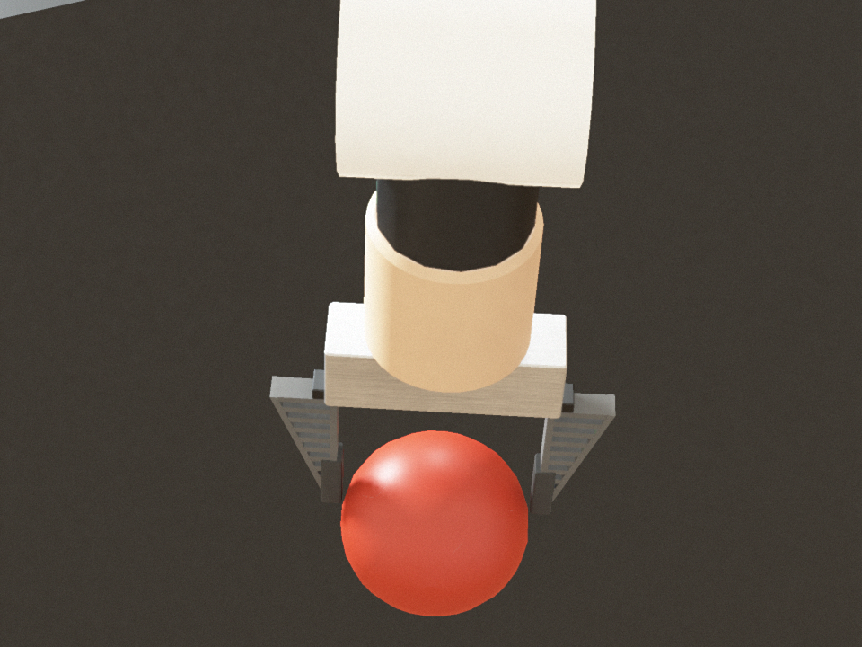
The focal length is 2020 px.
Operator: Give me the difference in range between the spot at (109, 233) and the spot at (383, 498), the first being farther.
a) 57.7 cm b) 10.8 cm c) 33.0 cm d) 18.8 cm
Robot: c)
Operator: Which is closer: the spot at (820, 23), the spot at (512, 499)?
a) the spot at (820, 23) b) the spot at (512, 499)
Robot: b)
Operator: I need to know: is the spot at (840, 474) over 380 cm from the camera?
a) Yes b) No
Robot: b)
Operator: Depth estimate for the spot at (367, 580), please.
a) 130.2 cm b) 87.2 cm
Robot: b)
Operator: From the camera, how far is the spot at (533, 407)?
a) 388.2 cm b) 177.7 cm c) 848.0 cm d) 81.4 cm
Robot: d)
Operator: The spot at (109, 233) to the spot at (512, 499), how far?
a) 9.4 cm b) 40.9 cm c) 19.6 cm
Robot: b)
